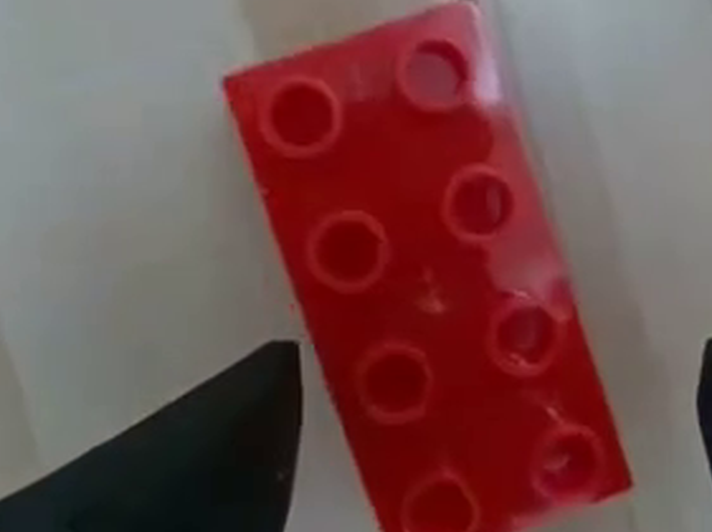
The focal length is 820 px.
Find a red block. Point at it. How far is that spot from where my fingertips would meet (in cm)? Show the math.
Where the fingertips would meet: pixel (506, 376), depth ≈ 10.9 cm
Red block: pixel (429, 287), depth ≈ 8.8 cm
Ahead = object depth − fingertip depth = 8.8 − 10.9 = -2.1 cm
Right of the fingertips ≈ -1.0 cm
Down from the fingertips ≈ -1.3 cm
Straight-line distance = √(ahead² + right² + down²) = √((-2.1)² + (-1.0)² + (-1.3)²) = 2.7 cm
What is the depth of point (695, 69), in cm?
12.0
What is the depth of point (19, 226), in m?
0.112
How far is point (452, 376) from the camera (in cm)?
8.8
